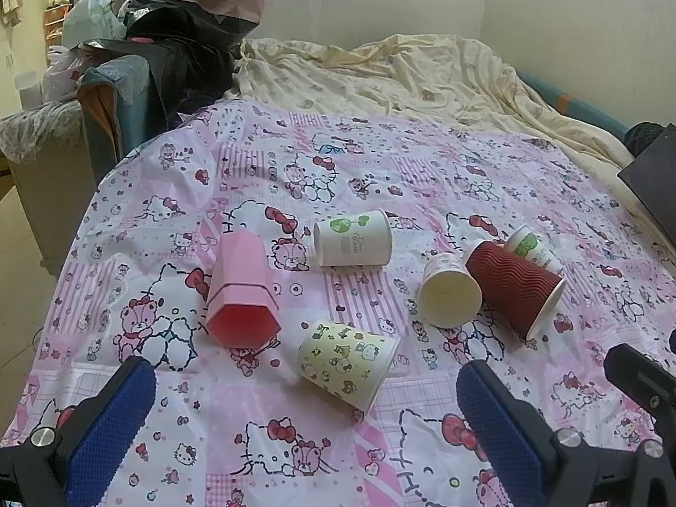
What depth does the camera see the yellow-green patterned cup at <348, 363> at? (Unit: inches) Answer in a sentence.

The yellow-green patterned cup at <348, 363> is at a depth of 10.3 inches.

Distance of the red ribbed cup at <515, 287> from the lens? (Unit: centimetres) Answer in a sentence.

The camera is separated from the red ribbed cup at <515, 287> by 35.3 centimetres.

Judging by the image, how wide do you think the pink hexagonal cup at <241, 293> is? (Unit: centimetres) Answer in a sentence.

The width across the pink hexagonal cup at <241, 293> works out to 6.1 centimetres.

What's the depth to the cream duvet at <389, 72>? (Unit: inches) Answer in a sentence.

From the lens, the cream duvet at <389, 72> is about 51.2 inches away.

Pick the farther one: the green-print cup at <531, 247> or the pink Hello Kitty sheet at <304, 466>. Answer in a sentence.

Between the green-print cup at <531, 247> and the pink Hello Kitty sheet at <304, 466>, the more distant from the lens is the green-print cup.

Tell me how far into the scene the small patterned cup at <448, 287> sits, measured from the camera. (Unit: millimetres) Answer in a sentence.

Relative to the camera, the small patterned cup at <448, 287> sits at a depth of 349 millimetres.

